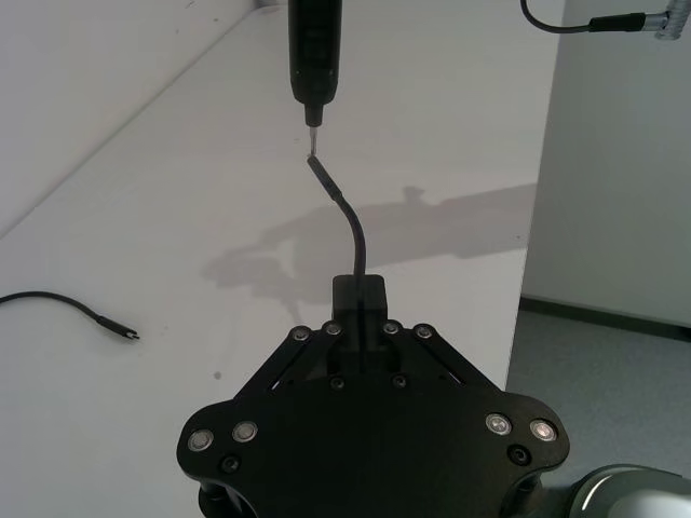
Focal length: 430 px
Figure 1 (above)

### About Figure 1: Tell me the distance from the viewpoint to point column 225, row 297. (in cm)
It's 35.4 cm away.

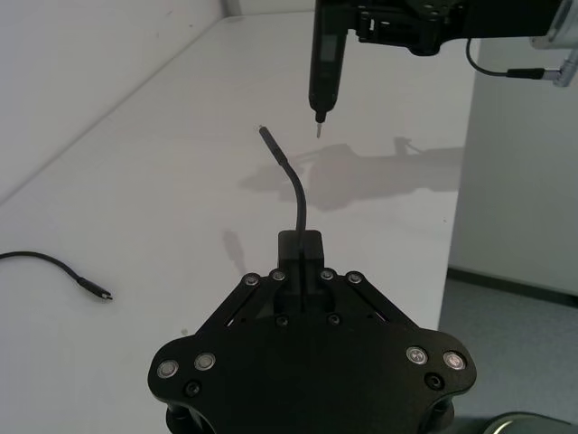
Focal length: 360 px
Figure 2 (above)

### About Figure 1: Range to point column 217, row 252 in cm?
Roughly 39.1 cm from the viewpoint.

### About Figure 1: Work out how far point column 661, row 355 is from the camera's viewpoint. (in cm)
I'd estimate 110.0 cm.

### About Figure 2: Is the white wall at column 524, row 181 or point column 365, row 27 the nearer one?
Point column 365, row 27 is in front.

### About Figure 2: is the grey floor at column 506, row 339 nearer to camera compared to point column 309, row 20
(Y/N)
N

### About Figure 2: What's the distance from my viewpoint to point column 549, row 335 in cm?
Approximately 103.1 cm.

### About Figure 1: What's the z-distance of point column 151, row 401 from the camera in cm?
About 30.9 cm from the camera.

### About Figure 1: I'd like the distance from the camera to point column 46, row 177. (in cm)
Estimated at 50.7 cm.

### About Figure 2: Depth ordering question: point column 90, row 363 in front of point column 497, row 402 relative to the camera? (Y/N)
Y

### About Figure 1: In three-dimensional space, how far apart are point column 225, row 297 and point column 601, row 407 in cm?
Roughly 103.3 cm in a straight line.

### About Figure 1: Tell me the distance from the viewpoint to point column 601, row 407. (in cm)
Approximately 101.8 cm.

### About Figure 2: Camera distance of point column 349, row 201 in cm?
36.9 cm or so.

